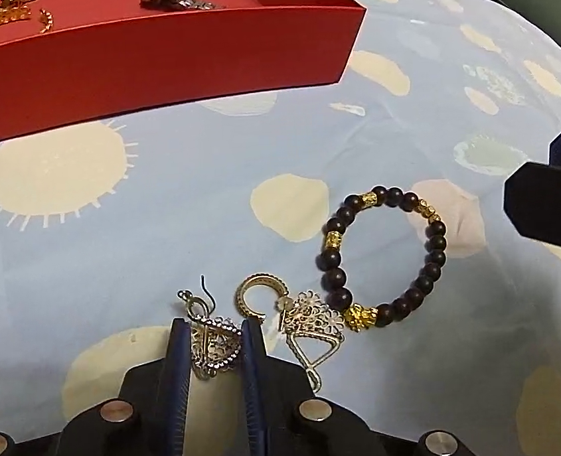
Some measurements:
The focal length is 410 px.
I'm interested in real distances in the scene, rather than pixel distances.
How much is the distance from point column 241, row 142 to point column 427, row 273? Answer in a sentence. The distance separating point column 241, row 142 and point column 427, row 273 is roughly 98 mm.
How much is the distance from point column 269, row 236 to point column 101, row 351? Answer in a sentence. The distance separating point column 269, row 236 and point column 101, row 351 is roughly 73 mm.
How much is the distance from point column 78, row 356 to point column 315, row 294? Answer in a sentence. The distance separating point column 78, row 356 and point column 315, row 294 is roughly 83 mm.
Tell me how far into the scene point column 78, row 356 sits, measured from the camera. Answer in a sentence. Point column 78, row 356 is at a depth of 112 mm.
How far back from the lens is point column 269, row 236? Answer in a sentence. Looking through the camera, point column 269, row 236 is about 154 mm away.
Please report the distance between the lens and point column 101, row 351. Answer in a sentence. Point column 101, row 351 lies at roughly 115 mm from the camera.
